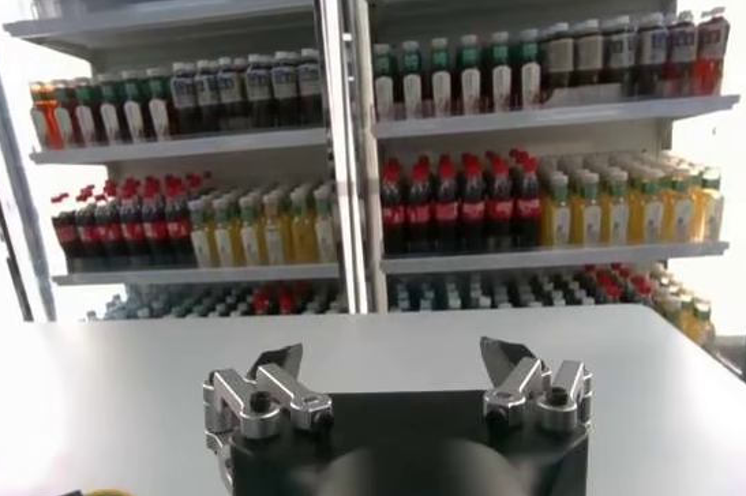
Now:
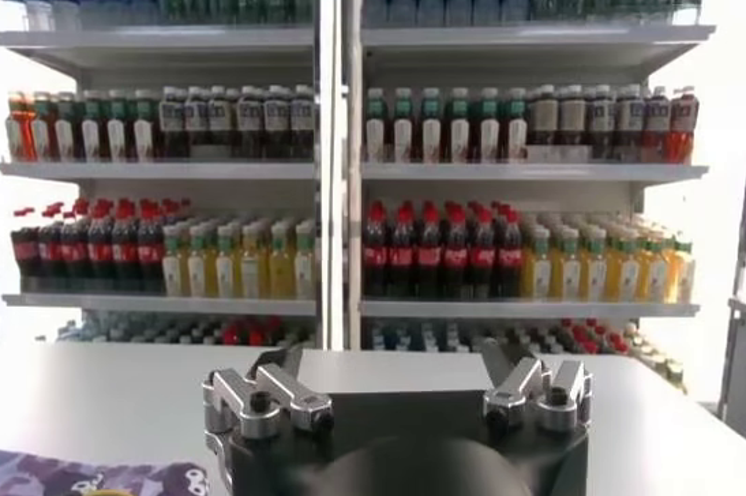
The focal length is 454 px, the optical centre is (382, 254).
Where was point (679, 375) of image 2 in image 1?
[707, 313]
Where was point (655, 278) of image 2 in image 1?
[680, 218]
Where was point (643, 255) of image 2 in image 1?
[667, 195]
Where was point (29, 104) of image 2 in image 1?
[49, 92]
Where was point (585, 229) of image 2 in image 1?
[606, 173]
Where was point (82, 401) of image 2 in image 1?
[128, 375]
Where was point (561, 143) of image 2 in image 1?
[578, 84]
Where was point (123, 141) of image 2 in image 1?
[140, 121]
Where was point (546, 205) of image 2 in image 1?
[567, 149]
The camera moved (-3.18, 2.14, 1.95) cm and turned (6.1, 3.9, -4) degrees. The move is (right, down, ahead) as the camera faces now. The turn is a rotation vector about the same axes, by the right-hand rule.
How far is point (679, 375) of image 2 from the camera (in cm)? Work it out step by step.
In image 1: (707, 313)
Lens distortion: small
With the camera's turn undone = (707, 313) rotated by (-6.1, -3.9, 4) degrees = (662, 380)
Parallax in x = 662 - 679 = -17 px
Pixels from centre = 662 - 382 = 280 px
Depth = (focal length · move right - pixels from centre · move ahead) / parallax = (454 · (-3.18) - 280 · 1.95) / (-17) = (-1443.72 - 546) / (-17) = -1989.72 / (-17) = 117.0 cm
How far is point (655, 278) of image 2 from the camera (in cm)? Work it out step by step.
In image 1: (680, 218)
Lens distortion: small
With the camera's turn undone = (680, 218) rotated by (-6.1, -3.9, 4) degrees = (638, 286)
Parallax in x = 638 - 655 = -17 px
Pixels from centre = 638 - 382 = 256 px
Depth = (focal length · move right - pixels from centre · move ahead) / parallax = (454 · (-3.18) - 256 · 1.95) / (-17) = (-1443.72 - 499.2) / (-17) = -1942.92 / (-17) = 114.3 cm
